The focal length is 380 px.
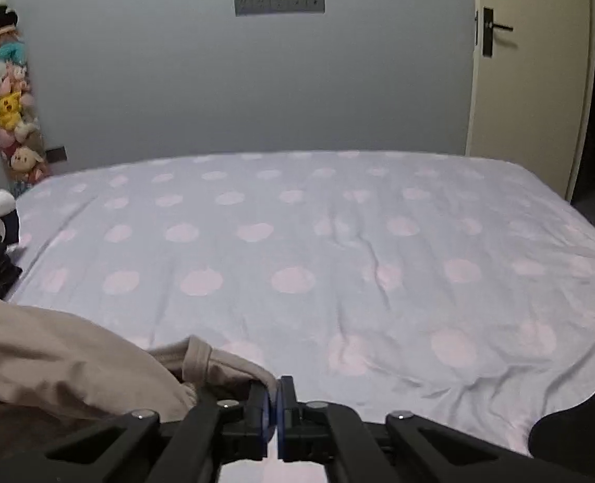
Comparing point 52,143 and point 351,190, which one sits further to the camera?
point 52,143

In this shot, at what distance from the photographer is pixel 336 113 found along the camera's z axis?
1.885 m

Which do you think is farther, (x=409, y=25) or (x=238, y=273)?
(x=409, y=25)

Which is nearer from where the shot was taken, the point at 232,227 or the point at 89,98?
the point at 232,227

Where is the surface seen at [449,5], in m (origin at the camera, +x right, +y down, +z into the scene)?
(0.750, -1.182, 1.575)

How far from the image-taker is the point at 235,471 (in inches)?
13.68

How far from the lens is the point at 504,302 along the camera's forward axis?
571mm

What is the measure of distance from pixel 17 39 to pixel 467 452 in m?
2.487

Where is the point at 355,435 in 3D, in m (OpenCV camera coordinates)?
(0.013, 0.041, 0.077)

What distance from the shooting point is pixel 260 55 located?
1775mm

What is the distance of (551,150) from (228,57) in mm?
1806

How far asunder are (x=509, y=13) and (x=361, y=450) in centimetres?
216.0

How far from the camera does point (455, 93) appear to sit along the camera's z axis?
179.2cm

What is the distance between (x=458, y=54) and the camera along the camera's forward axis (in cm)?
169.4

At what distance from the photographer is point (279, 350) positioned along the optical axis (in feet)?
1.637

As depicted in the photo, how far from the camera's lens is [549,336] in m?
0.497

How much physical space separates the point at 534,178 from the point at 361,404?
1.047m

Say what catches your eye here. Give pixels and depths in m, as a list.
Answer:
- polka-dot bedsheet (334, 234): 0.763 m
